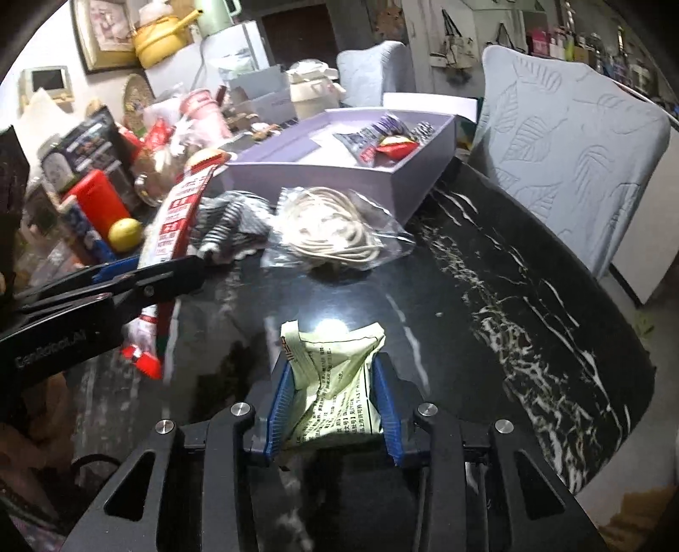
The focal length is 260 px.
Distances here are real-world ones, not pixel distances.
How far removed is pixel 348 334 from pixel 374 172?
12.6 centimetres

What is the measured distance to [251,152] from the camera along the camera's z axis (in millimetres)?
299

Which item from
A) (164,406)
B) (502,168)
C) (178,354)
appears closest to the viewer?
(164,406)

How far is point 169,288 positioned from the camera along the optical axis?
0.350ft

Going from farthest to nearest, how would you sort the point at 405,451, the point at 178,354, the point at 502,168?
the point at 502,168 > the point at 178,354 > the point at 405,451

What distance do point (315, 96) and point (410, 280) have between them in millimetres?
464

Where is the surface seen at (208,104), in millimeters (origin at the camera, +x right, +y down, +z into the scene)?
(-282, -413, 423)

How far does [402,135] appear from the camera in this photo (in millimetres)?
297

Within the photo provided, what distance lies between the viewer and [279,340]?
17.1 cm

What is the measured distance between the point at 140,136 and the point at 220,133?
342 millimetres

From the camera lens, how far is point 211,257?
22.7cm

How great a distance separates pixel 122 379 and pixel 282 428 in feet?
0.665

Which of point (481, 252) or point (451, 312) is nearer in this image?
point (451, 312)

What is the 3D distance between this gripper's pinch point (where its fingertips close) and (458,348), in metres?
0.074

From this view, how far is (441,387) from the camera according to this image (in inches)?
5.07

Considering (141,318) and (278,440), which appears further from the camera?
(141,318)

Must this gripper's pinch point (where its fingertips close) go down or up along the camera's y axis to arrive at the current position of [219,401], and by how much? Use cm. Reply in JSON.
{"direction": "down", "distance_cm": 3.6}

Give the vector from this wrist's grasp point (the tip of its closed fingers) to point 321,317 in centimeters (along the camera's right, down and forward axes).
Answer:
(-1.0, -1.8, 4.8)

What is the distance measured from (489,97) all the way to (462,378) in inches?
23.62

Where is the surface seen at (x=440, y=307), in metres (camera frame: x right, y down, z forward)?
(0.070, 0.012, 0.162)

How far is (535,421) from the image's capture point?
9.9 centimetres

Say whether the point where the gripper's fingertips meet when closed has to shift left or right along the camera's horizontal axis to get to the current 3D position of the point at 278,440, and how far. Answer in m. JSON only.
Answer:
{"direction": "left", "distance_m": 0.019}

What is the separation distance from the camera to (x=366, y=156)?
0.289 meters

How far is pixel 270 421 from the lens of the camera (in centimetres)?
7.2

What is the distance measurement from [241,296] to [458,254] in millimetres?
177

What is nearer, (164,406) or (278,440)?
(278,440)

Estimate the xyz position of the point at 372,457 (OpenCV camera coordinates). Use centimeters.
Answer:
(1.9, 8.6, 11.3)
